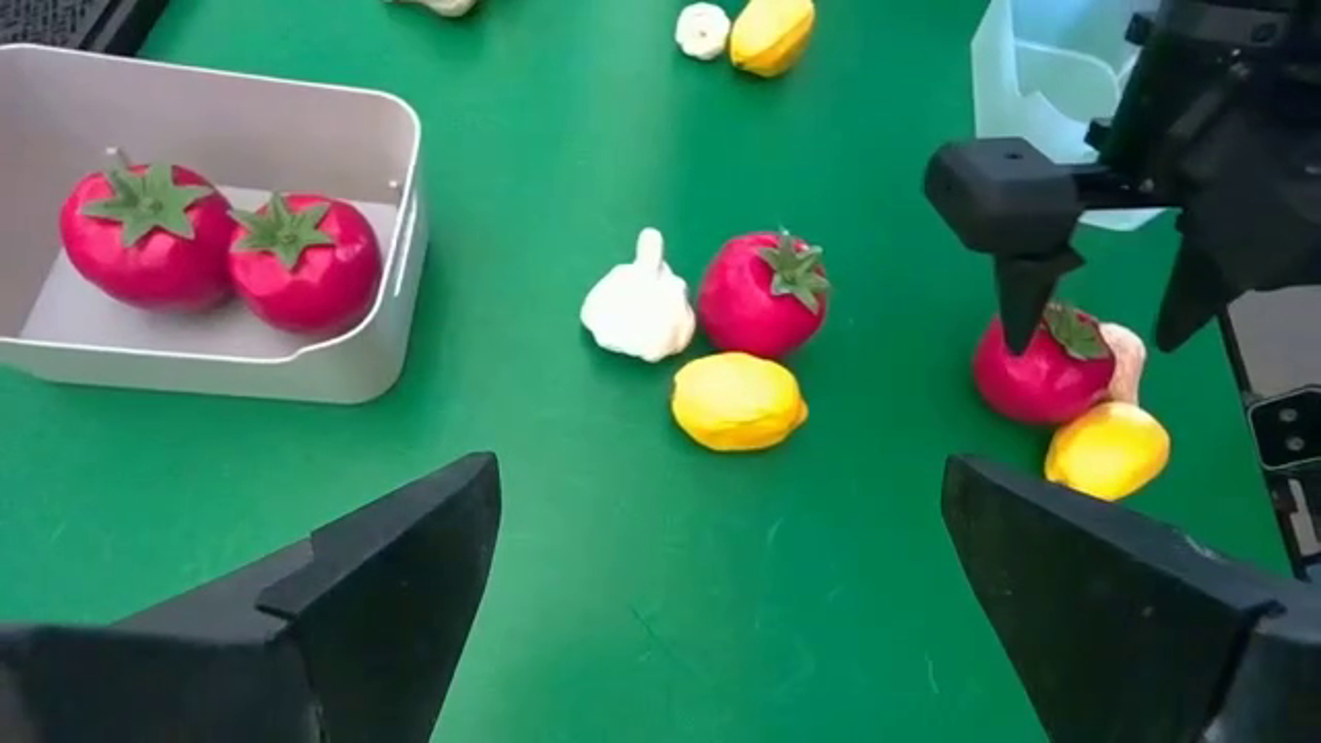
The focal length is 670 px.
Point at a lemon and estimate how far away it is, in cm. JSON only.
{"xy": [735, 403], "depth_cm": 32.8}
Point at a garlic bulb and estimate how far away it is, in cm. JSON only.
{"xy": [640, 320], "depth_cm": 34.7}
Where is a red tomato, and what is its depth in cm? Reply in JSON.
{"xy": [304, 254], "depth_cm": 30.1}
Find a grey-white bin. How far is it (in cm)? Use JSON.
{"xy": [273, 135], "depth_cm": 34.2}
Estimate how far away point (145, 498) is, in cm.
30.7
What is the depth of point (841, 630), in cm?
33.2
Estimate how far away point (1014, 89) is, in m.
0.437
